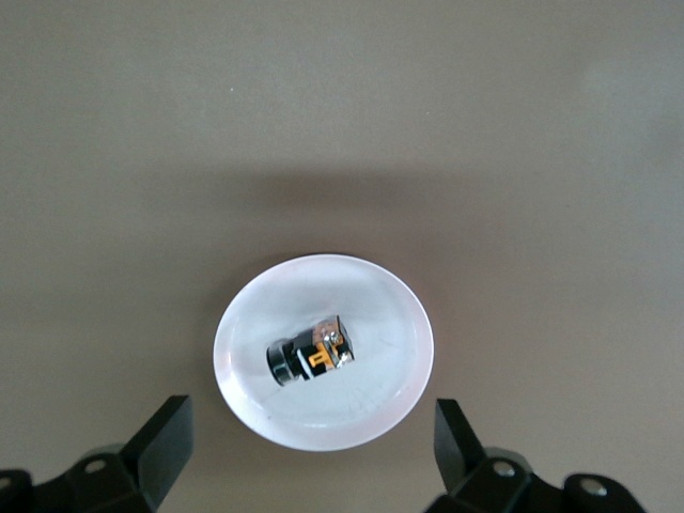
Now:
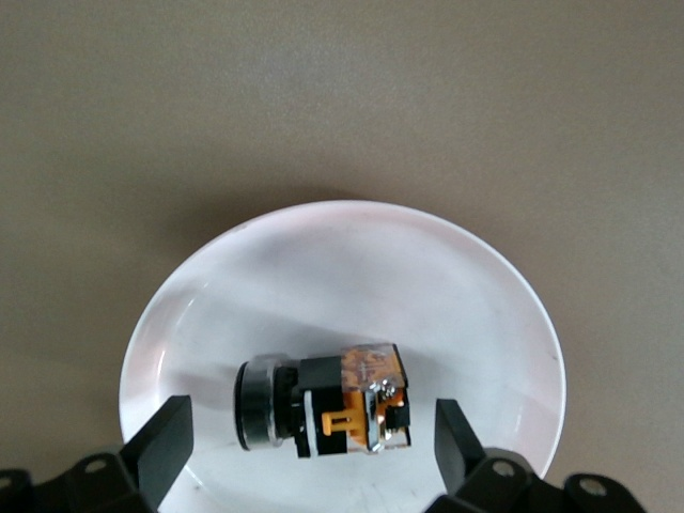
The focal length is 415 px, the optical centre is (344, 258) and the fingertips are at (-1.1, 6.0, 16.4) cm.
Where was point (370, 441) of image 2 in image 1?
[334, 363]
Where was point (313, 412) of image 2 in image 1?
[304, 358]
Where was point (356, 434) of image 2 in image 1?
[327, 362]
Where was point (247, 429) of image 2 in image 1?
[280, 377]
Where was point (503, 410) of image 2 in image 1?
[404, 330]
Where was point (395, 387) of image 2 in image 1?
[337, 336]
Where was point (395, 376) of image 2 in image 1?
[337, 331]
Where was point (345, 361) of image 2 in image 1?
[314, 331]
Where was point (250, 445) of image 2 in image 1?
[284, 383]
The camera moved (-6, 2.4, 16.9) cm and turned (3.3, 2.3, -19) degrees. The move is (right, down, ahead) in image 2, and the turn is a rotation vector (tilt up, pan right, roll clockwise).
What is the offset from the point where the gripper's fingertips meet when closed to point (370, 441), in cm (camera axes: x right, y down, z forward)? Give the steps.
Match in image 1: (334, 363)
Lens distortion: small
Corrected for the turn = (334, 363) rotated by (-3.3, -2.3, 19) degrees = (279, 377)
Disparity in x = 279 - 370 = -91 px
Pixels from centre = 279 - 344 = -65 px
Depth = (focal length · move right - pixels from centre · move ahead) / disparity = (415 · (-6) - (-65) · 16.9) / (-91) = (-2490 - (-1098.5)) / (-91) = -1391.5 / (-91) = 15.3 cm
Right of the camera = (x - centre x) · depth / focal length = (370 - 344) · 15.3 / 415 = 1.0 cm
Down from the camera = (y - centre y) · depth / focal length = (441 - 258) · 15.3 / 415 = 6.7 cm
From the fingertips = (right, down, depth) - fingertips = (1.0, 6.7, 15.3) - (-1.1, 6.0, 16.4) = (2.1, 0.7, -1.1) cm
Would closing now pinch that exact spot? maybe
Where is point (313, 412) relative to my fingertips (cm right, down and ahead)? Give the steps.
Match in image 1: (304, 358)
Lens distortion: small
Corrected for the turn = (304, 358) rotated by (-3.3, -2.3, 19) degrees = (252, 362)
Disparity in x = 252 - 313 = -61 px
Pixels from centre = 252 - 344 = -92 px
Depth = (focal length · move right - pixels from centre · move ahead) / disparity = (415 · (-6) - (-92) · 16.9) / (-61) = (-2490 - (-1554.8)) / (-61) = -935.2 / (-61) = 15.3 cm
Right of the camera = (x - centre x) · depth / focal length = (313 - 344) · 15.3 / 415 = -1.1 cm
Down from the camera = (y - centre y) · depth / focal length = (412 - 258) · 15.3 / 415 = 5.7 cm
From the fingertips = (right, down, depth) - fingertips = (-1.1, 5.7, 15.3) - (-1.1, 6.0, 16.4) = (0.0, -0.3, -1.1) cm
Would closing now pinch that exact spot? yes
